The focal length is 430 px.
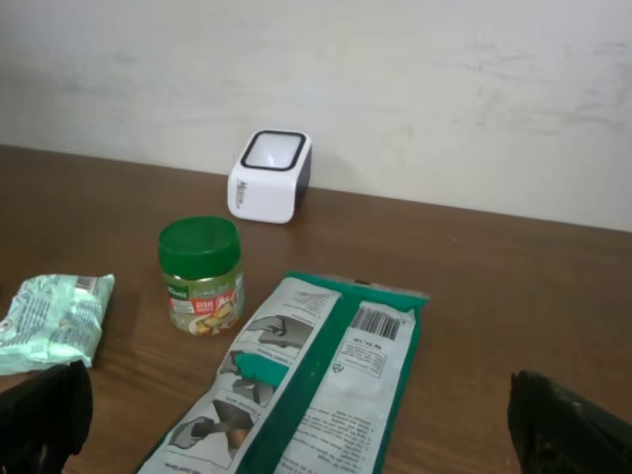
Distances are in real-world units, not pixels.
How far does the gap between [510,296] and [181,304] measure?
31.1 centimetres

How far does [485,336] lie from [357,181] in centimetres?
32.3

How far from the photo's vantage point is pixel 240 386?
11.32 inches

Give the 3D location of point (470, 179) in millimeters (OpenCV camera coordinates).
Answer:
(207, -77, 588)

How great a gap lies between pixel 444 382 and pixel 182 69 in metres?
0.567

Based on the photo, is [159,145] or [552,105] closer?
[552,105]

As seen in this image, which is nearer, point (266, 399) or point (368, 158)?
point (266, 399)

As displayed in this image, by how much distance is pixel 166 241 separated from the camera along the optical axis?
1.088 ft

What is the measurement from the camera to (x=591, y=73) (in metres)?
0.492

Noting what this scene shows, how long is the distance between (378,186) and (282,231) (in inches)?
7.03

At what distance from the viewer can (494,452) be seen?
27.8 cm

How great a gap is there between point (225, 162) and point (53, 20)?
367 millimetres

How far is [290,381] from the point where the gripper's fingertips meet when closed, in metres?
0.214

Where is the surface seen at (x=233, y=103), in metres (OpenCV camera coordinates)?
(-0.125, -0.203, 0.640)

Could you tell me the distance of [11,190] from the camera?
0.625m

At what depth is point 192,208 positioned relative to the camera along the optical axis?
0.585 metres

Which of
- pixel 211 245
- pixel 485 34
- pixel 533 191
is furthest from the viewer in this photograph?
pixel 533 191

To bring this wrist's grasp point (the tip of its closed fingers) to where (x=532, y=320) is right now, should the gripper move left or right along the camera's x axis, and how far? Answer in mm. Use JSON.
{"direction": "right", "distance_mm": 201}

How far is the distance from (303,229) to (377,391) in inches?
10.66

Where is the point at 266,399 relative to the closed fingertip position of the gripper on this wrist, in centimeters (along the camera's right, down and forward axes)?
(-2.7, 7.3, 18.7)

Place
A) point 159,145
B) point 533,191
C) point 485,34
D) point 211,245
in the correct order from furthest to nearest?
1. point 159,145
2. point 533,191
3. point 485,34
4. point 211,245

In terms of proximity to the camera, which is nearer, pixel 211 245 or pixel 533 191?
pixel 211 245

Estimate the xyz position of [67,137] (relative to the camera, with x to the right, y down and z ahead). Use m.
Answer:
(-0.465, -0.186, 0.768)

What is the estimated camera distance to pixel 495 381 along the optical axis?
332 mm

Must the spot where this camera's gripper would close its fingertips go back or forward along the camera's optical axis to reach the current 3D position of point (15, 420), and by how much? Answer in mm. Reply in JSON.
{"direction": "back", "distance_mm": 23}

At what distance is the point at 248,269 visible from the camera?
455 millimetres

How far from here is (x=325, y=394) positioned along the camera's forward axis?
0.294 metres
